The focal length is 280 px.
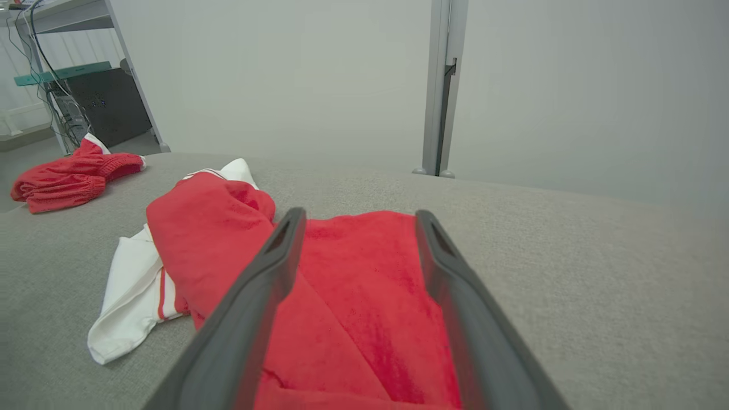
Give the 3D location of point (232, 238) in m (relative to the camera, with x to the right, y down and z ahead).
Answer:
(-0.112, 0.032, 0.242)

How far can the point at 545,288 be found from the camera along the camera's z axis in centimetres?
21.8

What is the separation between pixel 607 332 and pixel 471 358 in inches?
7.77

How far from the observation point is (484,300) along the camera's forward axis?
69 mm

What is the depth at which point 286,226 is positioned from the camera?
0.096 meters

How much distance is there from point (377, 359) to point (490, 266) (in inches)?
5.08

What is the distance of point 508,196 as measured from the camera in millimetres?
353

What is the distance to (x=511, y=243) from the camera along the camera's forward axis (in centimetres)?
26.6

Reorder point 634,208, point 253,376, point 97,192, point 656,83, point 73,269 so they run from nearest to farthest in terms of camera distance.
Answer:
point 253,376, point 73,269, point 634,208, point 97,192, point 656,83

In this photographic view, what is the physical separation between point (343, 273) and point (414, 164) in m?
0.526

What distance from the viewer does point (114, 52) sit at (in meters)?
2.051

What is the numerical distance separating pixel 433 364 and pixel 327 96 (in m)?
0.662

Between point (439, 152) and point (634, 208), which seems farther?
point (439, 152)

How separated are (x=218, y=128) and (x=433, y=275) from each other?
0.975 metres

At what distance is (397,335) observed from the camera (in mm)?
184

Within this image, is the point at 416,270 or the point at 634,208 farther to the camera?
the point at 634,208

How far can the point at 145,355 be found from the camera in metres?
0.192

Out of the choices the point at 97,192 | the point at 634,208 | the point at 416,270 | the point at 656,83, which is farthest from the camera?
the point at 656,83

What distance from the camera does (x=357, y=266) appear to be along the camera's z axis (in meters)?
0.240

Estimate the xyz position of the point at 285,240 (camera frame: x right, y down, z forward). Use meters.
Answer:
(-0.024, 0.012, 0.088)

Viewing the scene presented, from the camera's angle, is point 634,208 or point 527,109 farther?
point 527,109

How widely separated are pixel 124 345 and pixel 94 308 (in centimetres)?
6.7

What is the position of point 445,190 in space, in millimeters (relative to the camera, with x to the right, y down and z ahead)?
(111, -15, 369)
